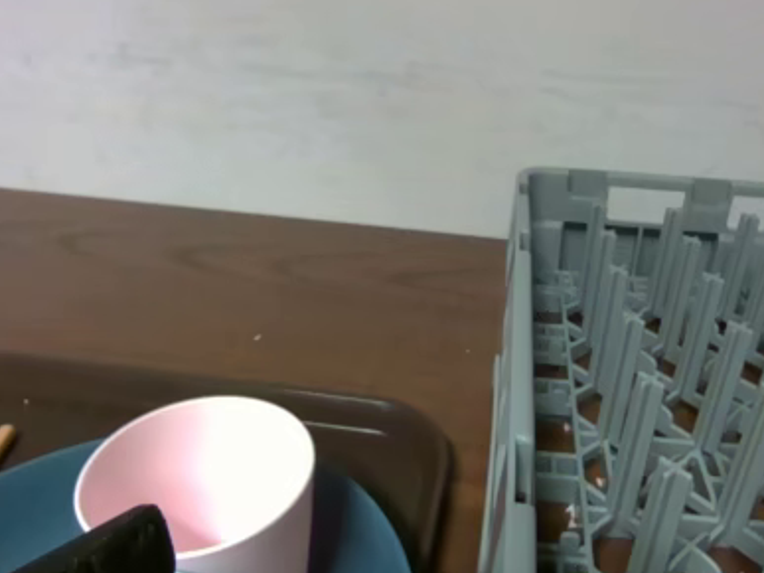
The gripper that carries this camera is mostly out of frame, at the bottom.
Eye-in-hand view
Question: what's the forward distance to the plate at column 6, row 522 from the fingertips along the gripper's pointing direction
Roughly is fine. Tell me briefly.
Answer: Around 122 mm forward.

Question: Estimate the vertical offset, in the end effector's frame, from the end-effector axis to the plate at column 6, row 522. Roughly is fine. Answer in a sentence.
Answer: It's 105 mm down in the gripper's frame.

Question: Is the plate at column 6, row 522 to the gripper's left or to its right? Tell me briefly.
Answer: Left, judging by the image.

